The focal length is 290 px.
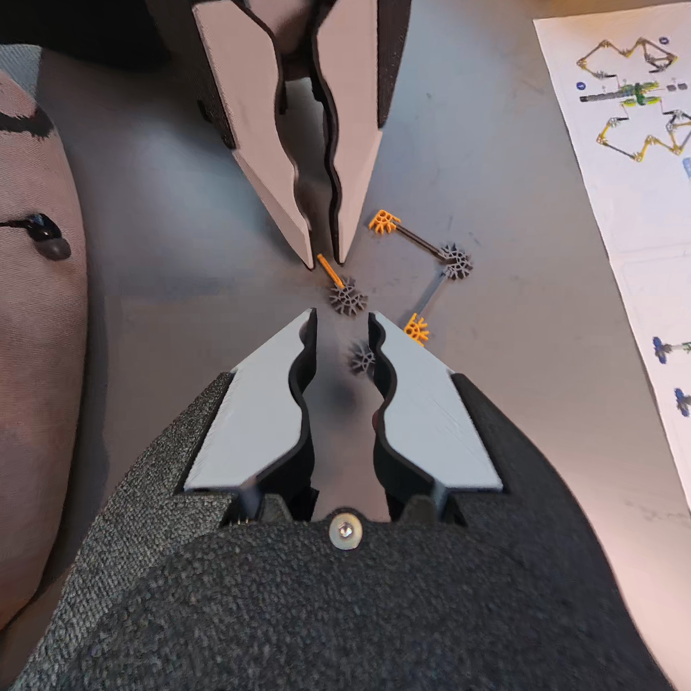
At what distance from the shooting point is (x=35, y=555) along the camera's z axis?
5.21 inches

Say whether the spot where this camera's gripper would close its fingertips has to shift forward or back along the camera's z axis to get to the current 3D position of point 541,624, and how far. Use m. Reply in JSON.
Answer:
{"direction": "back", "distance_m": 0.111}

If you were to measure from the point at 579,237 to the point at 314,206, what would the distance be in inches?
6.63

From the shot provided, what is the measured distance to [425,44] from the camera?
0.206m

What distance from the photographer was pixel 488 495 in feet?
0.203

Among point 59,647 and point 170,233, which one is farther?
point 170,233

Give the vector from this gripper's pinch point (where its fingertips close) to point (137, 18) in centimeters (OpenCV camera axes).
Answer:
(-13.2, -19.4, 3.2)

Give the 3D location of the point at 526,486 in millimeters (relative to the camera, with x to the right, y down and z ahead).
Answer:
(39, 31, 63)

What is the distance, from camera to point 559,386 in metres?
0.167

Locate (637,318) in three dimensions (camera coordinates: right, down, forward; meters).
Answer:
(0.176, -0.016, 0.175)

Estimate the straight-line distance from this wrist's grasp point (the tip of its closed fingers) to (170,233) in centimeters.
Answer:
12.3

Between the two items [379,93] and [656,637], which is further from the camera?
[656,637]

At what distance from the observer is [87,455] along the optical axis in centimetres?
15.5

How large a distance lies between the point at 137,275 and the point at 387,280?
149 millimetres

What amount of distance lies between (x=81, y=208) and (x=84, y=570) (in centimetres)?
21.4

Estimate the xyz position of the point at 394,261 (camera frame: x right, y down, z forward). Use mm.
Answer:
(30, -52, 178)

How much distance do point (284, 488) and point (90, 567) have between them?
0.036 m

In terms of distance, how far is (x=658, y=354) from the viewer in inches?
6.73

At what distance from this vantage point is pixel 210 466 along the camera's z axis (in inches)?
2.63

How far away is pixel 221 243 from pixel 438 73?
19.1 centimetres

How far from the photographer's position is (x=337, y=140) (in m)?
0.128

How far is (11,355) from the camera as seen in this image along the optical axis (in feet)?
0.420

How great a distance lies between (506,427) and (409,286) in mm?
114

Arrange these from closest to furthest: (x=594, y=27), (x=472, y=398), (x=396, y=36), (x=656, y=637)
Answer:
(x=472, y=398), (x=396, y=36), (x=656, y=637), (x=594, y=27)

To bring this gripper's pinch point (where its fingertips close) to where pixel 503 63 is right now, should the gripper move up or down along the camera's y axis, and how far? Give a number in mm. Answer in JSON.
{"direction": "up", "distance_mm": 184}

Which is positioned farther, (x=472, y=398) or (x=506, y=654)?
(x=472, y=398)

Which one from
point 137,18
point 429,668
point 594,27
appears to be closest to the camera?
point 429,668
